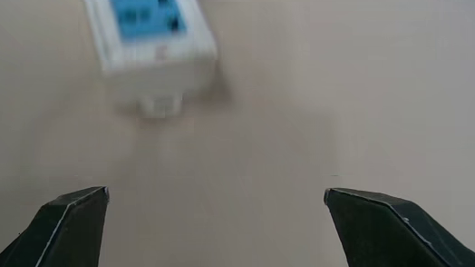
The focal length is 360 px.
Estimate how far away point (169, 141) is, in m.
0.180
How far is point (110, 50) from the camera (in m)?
0.163
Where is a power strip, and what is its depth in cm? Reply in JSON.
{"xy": [154, 39], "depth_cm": 17.0}
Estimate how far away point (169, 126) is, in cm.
18.4
